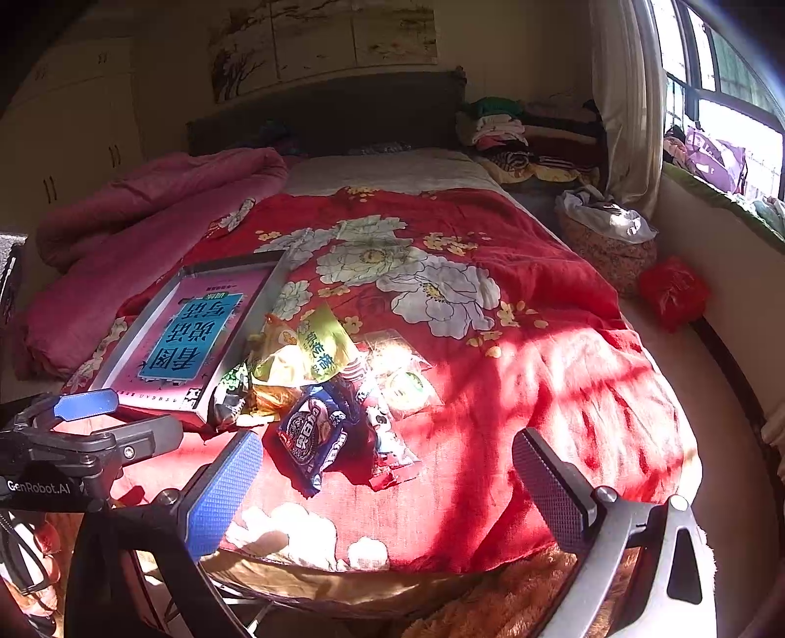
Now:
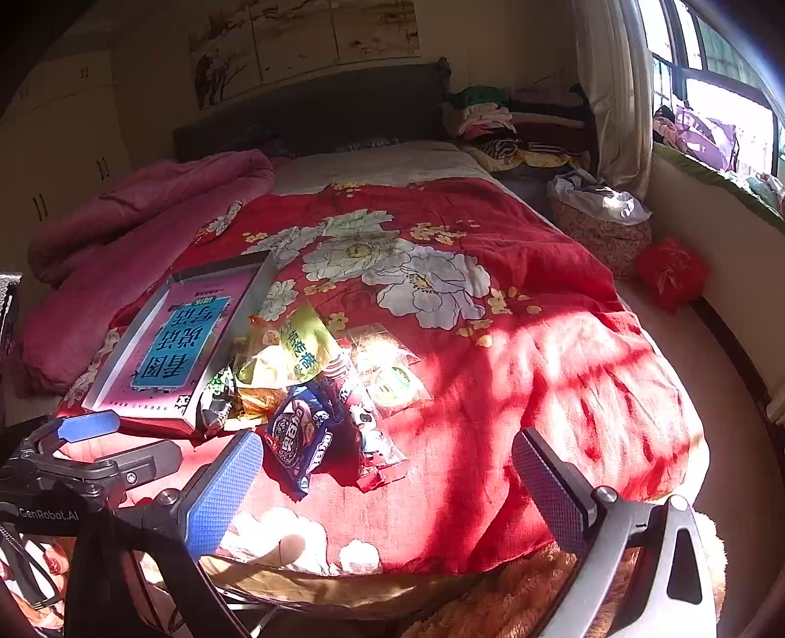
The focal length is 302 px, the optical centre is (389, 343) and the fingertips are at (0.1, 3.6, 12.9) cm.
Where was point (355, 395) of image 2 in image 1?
[371, 397]
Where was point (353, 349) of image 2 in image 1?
[369, 353]
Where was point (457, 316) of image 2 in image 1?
[468, 327]
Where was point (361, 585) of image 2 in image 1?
[365, 582]
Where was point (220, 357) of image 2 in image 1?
[234, 353]
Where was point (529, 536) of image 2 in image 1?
[530, 538]
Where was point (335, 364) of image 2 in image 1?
[353, 367]
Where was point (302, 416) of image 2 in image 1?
[318, 415]
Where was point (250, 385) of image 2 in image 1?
[265, 383]
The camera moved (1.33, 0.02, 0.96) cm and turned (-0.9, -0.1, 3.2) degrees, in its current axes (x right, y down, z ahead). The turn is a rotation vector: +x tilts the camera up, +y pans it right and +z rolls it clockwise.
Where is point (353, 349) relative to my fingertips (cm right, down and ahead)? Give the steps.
Same point in image 1: (369, 353)
Lens distortion: small
Without the rotation = (369, 353) rotated by (0.9, 0.1, -3.2) degrees = (370, 349)
Disparity in x = 370 - 353 = 17 px
Pixels from centre = 370 - 389 = -19 px
Depth = (focal length * move right - pixels from centre * move ahead) / disparity = (302 * 1.33 - (-19) * 0.96) / 17 = (401.66 - (-18.24)) / 17 = 419.9 / 17 = 24.7 cm
Right of the camera = (x - centre x) * depth / focal length = (353 - 389) * 24.7 / 302 = -2.9 cm
Down from the camera = (y - centre y) * depth / focal length = (349 - 343) * 24.7 / 302 = 0.5 cm
Offset = (right, down, depth) - fingertips = (-2.9, 0.5, 24.7) - (0.1, 3.6, 12.9) = (-3.0, -3.1, 11.8) cm
Would closing now pinch that exact spot? no
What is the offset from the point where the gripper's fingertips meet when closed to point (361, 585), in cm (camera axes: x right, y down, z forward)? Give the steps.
Same point in image 1: (365, 582)
Lens distortion: too large to triangulate
Depth ~ 17.4 cm
Right of the camera ~ -2.1 cm
Down from the camera ~ 18.4 cm
Offset = (right, down, depth) - fingertips = (-2.1, 18.4, 17.4) - (0.1, 3.6, 12.9) = (-2.2, 14.8, 4.5) cm
Would closing now pinch that exact spot? no
